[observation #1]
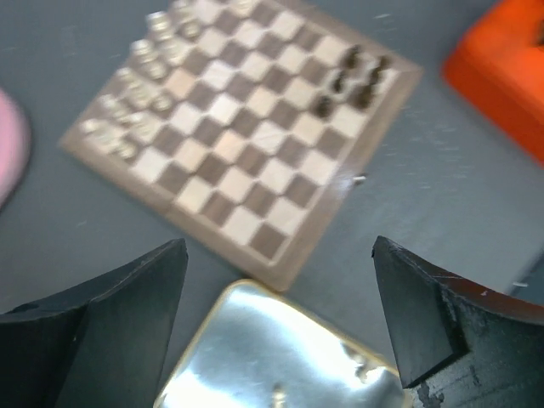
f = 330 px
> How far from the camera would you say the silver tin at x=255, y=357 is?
The camera is 328 millimeters from the silver tin at x=255, y=357.
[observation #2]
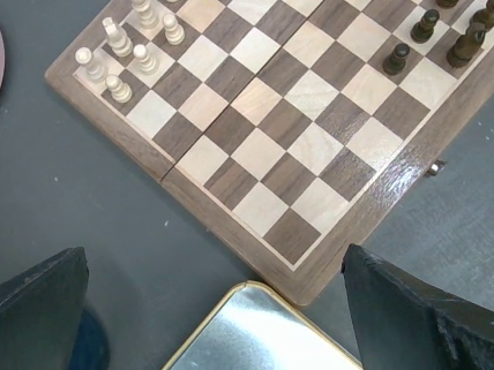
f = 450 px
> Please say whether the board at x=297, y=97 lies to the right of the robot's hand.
yes
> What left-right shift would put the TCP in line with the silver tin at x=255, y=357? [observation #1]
Close to 22 millimeters to the left.
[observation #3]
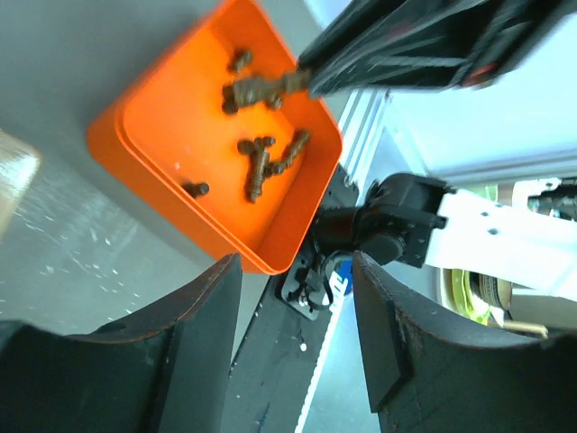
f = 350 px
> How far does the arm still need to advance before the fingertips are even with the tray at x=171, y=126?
That'd be 169 millimeters.
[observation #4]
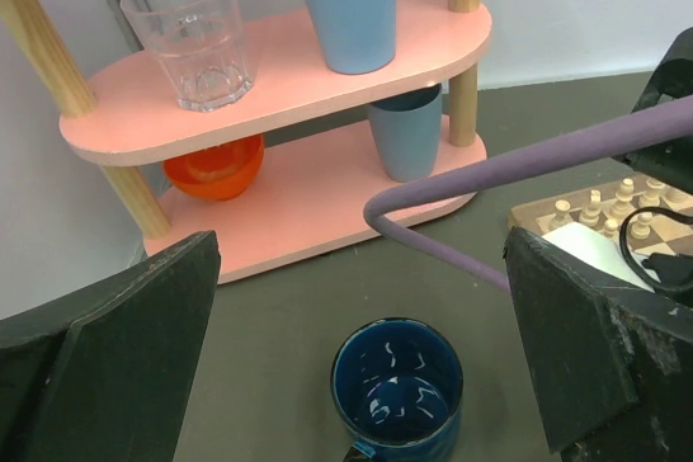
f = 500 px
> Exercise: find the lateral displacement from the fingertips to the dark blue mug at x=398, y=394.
31 millimeters to the right or so.
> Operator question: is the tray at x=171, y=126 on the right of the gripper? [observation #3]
no
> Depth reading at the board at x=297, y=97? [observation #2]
345 millimeters from the camera.
